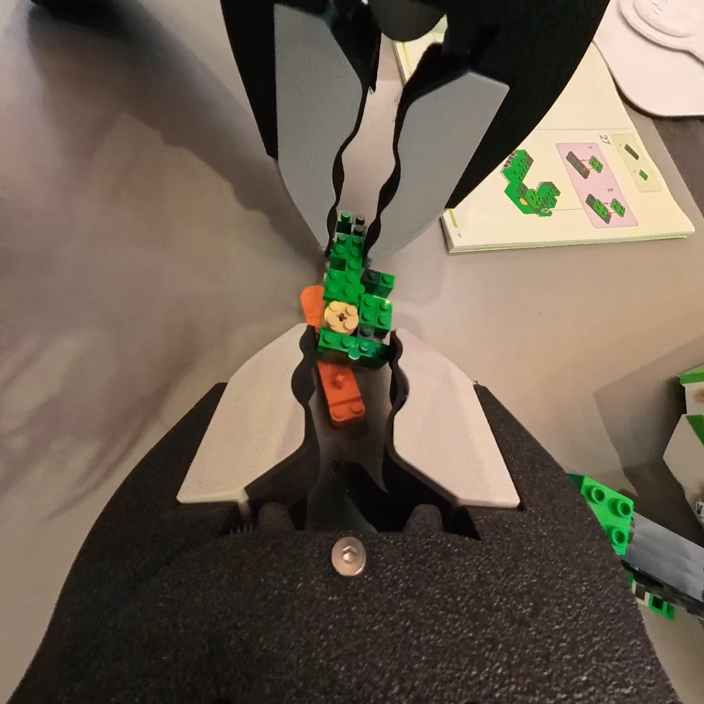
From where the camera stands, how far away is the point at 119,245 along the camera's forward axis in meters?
0.155

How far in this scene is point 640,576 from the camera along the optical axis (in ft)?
0.379

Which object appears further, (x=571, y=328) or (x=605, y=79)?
(x=605, y=79)

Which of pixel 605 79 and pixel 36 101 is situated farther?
pixel 605 79

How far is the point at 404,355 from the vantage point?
105 mm

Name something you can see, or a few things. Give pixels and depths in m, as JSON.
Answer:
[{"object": "assembly", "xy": [354, 301], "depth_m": 0.139}]

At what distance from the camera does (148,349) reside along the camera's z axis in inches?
5.61

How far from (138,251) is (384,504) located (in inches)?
7.03

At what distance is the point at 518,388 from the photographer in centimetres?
15.9

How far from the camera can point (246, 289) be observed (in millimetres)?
157

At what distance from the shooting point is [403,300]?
0.166 m

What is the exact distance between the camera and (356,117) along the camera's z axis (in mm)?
94

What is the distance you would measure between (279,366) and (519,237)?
173mm

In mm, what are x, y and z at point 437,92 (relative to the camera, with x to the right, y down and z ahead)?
(25, -76, 86)

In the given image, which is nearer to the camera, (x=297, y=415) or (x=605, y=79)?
(x=297, y=415)

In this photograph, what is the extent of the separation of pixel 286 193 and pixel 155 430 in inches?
5.74

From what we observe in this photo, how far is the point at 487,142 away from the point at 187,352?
150 millimetres

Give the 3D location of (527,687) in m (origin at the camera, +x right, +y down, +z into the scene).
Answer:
(0.022, 0.043, 0.038)
